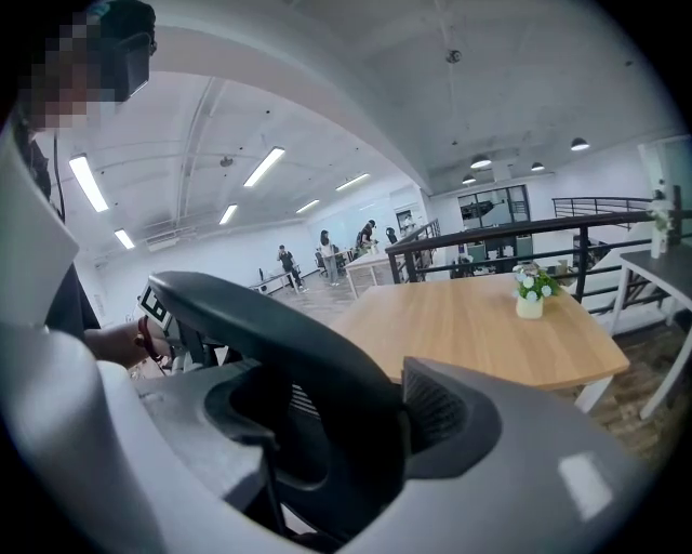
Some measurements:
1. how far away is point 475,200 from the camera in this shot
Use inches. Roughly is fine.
224 inches
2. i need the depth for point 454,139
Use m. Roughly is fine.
3.16 metres
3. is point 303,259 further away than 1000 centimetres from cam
nope
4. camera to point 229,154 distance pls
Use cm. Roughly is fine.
250 centimetres
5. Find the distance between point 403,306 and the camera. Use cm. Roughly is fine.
88 centimetres
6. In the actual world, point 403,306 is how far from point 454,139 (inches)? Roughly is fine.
205 inches
